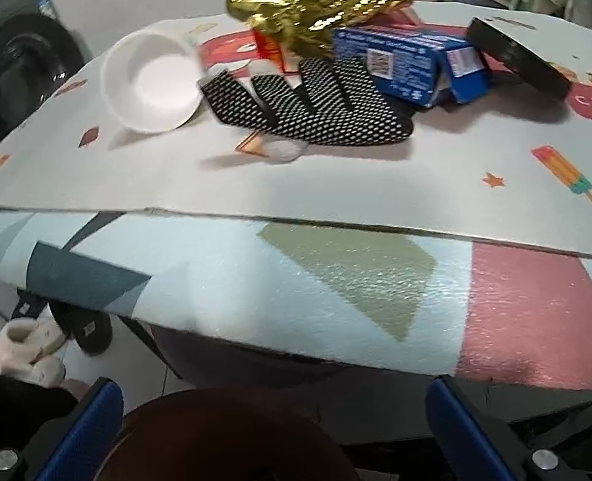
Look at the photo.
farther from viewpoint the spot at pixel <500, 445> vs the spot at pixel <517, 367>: spot at pixel <517, 367>
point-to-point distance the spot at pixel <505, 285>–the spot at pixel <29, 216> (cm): 33
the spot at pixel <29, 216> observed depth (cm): 26
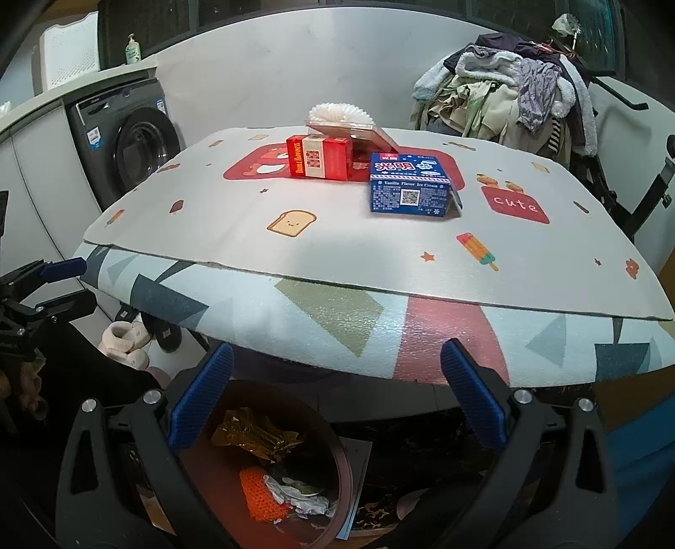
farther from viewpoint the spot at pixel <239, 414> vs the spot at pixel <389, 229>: spot at pixel <239, 414>
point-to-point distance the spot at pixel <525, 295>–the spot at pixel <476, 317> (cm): 6
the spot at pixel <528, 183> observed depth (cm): 33
